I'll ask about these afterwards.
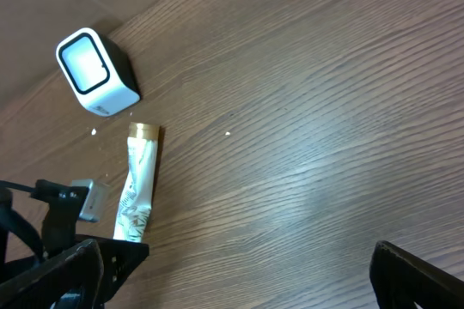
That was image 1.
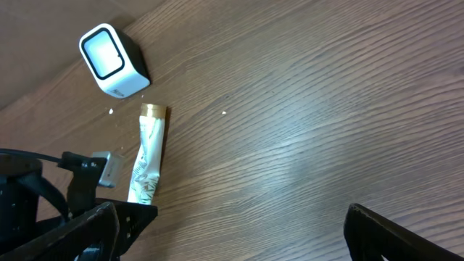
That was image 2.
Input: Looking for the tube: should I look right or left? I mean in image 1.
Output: left
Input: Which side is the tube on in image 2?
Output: left
